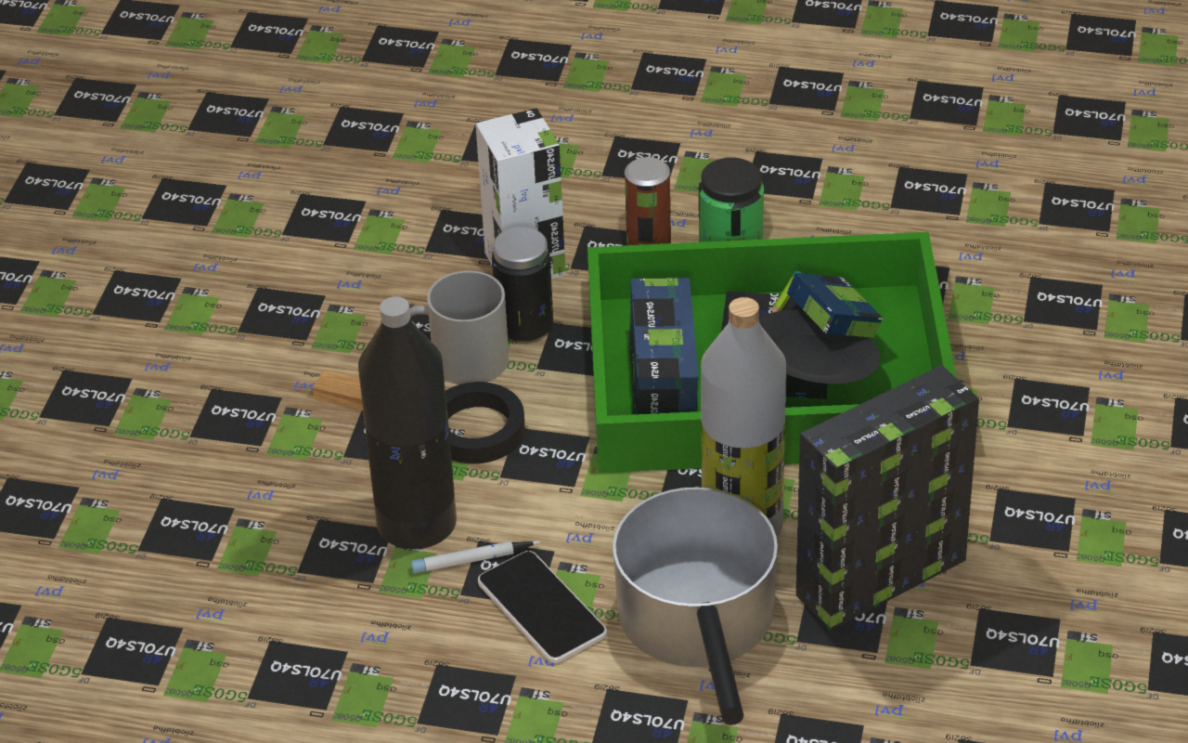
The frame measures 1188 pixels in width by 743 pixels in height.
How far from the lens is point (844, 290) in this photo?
3.24 m

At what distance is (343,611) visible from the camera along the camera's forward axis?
3005mm

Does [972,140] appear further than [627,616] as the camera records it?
Yes

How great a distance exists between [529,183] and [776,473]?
51.0 centimetres

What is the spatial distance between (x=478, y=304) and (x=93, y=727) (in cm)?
69.9

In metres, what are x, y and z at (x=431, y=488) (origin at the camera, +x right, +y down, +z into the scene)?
(-0.173, 0.125, 3.016)

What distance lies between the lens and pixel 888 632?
116.53 inches

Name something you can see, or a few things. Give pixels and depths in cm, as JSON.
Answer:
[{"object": "jar", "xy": [730, 202], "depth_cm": 332.5}]

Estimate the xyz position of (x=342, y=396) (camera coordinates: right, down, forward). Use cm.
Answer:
(-28.7, 2.8, 322.9)

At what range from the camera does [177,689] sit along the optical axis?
293.1 cm

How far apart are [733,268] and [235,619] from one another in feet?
2.44

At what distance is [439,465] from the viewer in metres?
3.00

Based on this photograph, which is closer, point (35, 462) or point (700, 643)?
point (700, 643)

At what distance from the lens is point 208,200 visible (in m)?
3.52

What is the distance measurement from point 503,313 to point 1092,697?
2.639ft

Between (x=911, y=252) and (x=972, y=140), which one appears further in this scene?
(x=972, y=140)

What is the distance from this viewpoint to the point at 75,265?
343.9cm

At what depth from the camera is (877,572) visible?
2.95m
